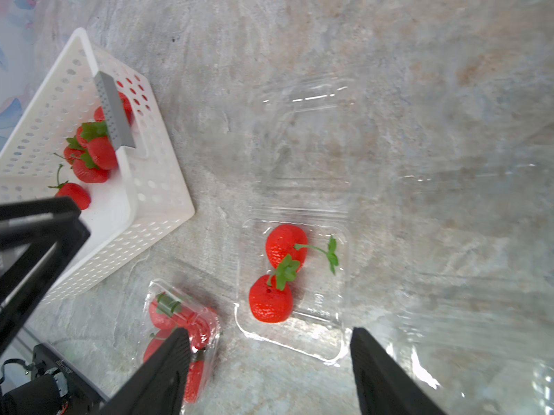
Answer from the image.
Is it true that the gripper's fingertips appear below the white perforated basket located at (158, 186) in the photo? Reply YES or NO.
YES.
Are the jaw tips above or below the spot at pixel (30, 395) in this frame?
Above.
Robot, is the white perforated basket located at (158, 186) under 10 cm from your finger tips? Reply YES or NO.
NO.
